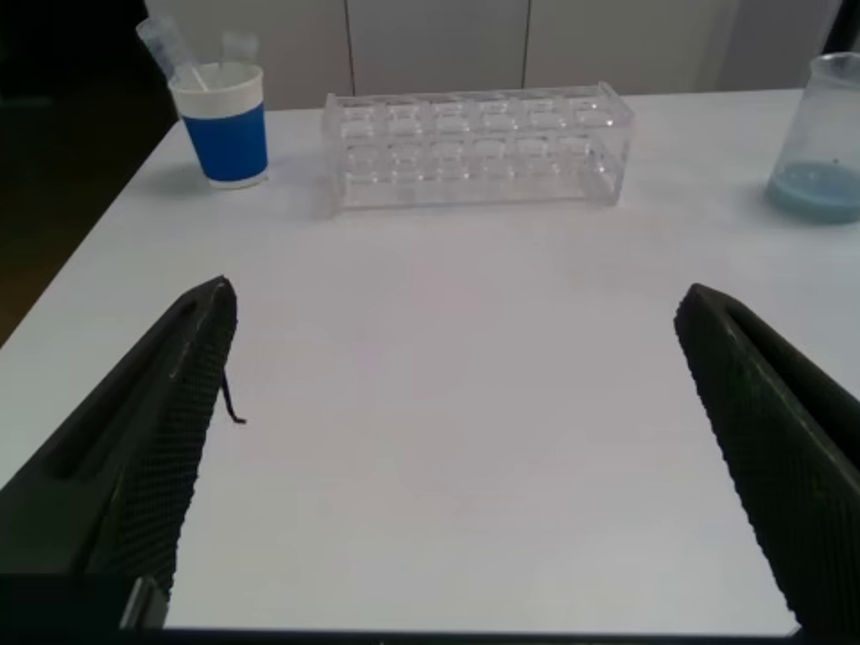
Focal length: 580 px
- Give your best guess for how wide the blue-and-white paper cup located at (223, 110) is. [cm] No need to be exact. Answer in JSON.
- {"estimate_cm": 6}
